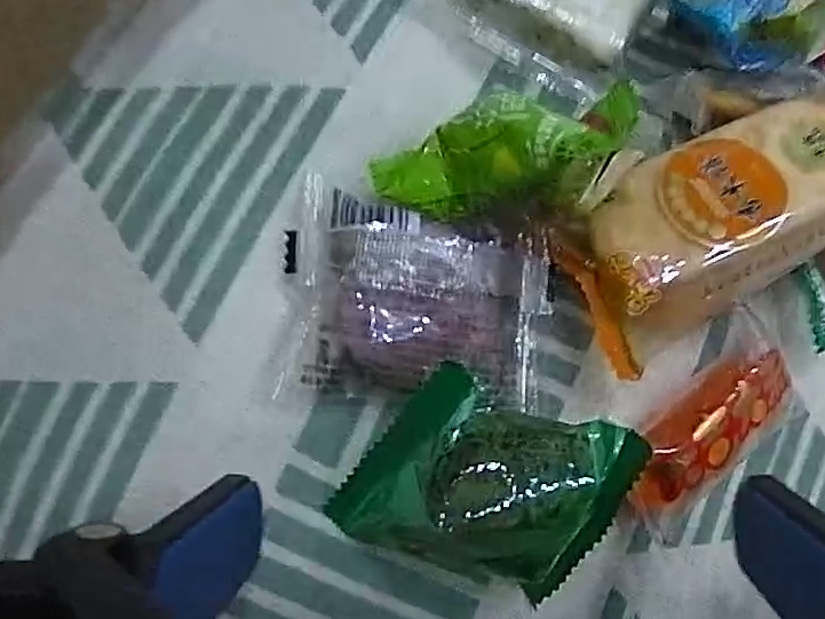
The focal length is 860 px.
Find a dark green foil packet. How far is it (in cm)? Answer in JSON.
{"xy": [499, 494], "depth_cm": 14.5}
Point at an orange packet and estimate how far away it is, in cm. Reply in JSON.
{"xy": [711, 431], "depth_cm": 18.4}
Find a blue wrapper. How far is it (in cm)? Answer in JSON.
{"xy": [751, 14], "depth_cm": 20.6}
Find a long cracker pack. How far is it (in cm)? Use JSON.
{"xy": [751, 208], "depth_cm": 19.1}
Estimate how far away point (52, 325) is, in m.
0.17
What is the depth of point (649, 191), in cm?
19.5
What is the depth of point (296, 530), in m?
0.17
